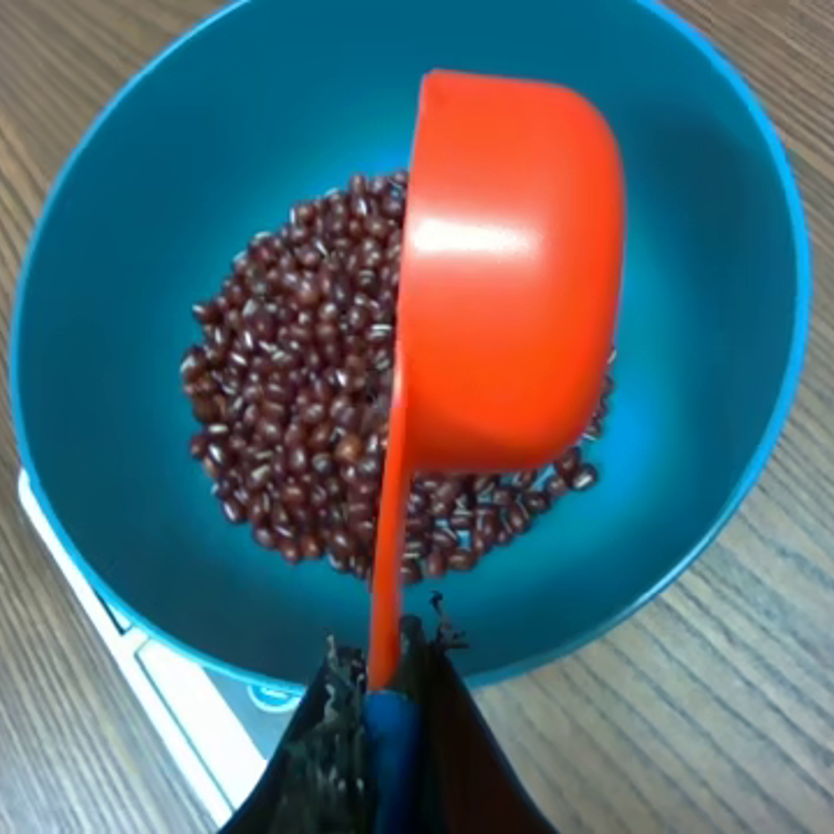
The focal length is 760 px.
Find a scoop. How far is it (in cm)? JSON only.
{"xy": [515, 205], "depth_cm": 9.5}
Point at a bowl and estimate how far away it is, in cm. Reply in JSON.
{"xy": [267, 107], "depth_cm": 20.6}
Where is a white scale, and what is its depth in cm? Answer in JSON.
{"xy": [221, 719], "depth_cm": 22.1}
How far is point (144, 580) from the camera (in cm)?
15.7
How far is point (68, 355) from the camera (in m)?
0.181
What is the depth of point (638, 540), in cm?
16.1
